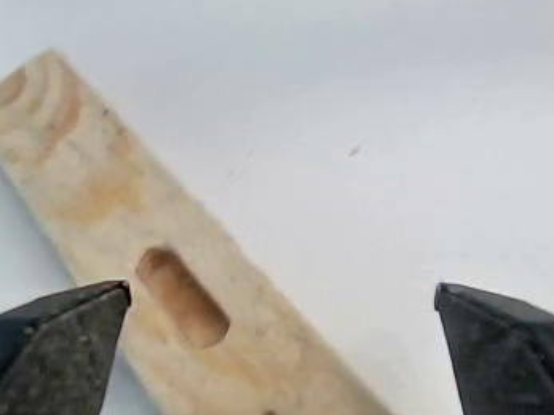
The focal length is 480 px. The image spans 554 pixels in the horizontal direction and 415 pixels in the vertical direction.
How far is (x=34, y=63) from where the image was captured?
0.183 metres

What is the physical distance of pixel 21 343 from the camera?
0.204 ft

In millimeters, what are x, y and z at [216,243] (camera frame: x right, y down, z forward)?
(-16, 10, 129)

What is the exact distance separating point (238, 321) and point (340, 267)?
0.132 feet

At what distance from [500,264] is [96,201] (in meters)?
0.119

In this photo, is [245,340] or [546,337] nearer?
[546,337]

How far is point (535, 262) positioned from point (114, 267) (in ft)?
0.386

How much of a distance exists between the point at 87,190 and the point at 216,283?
0.054 m

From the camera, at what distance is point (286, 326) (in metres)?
0.112

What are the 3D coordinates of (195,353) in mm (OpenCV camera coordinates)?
(-19, 34, 109)

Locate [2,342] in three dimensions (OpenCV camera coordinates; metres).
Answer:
(-0.037, 0.018, 0.063)

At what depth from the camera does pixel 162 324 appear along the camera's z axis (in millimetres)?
115

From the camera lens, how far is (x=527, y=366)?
0.064 metres

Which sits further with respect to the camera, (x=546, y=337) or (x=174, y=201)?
(x=174, y=201)

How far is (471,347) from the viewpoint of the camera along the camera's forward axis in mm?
81

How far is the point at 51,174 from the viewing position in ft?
0.494

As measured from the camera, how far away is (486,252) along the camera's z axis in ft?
0.462

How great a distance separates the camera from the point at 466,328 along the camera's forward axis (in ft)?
0.269
